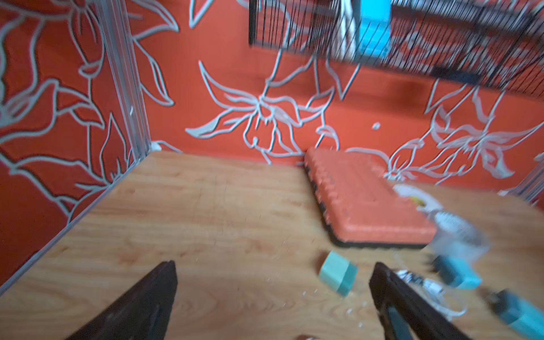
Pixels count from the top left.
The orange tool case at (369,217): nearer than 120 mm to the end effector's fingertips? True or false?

false

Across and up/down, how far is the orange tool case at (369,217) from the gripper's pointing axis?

right by 161 mm, down by 135 mm

